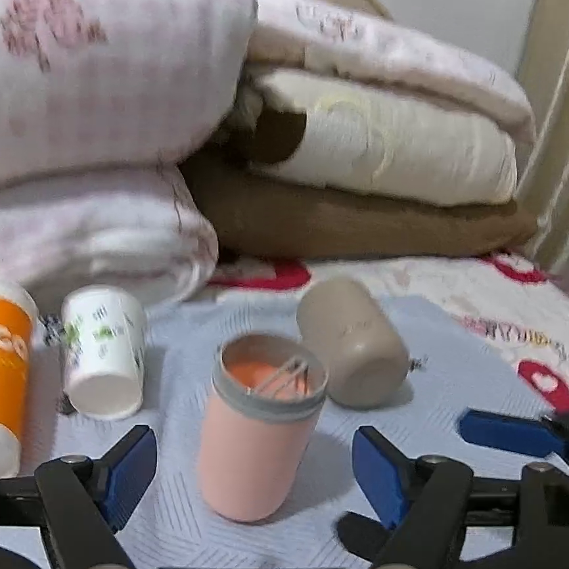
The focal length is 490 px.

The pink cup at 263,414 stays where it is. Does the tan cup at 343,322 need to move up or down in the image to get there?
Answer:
Down.
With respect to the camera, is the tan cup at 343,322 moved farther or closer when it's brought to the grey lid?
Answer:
Closer.
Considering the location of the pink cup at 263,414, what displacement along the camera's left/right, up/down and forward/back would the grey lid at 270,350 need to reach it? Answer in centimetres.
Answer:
0.5 cm left, 3.0 cm down, 3.3 cm back.
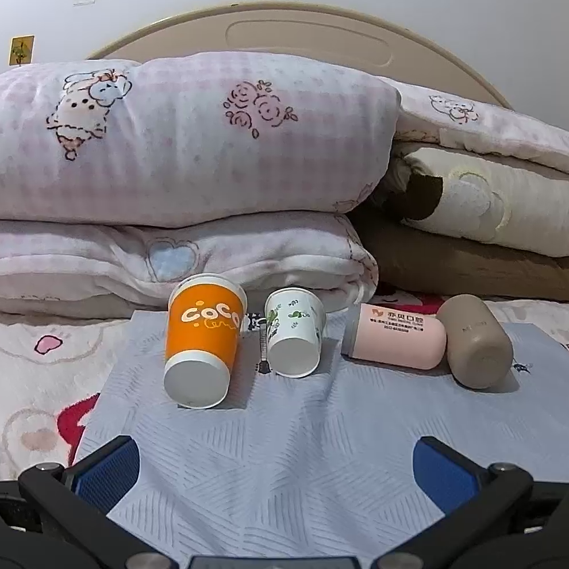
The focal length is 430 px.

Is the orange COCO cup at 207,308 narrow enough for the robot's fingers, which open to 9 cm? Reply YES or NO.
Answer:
YES.
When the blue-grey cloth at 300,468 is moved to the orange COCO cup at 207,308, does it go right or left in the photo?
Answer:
Left.
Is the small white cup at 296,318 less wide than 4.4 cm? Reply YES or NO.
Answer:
NO.
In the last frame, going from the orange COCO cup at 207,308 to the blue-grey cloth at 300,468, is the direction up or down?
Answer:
Down.
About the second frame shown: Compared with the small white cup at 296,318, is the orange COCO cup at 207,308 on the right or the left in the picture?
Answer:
Left.
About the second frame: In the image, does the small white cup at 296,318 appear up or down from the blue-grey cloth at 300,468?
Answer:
Up.
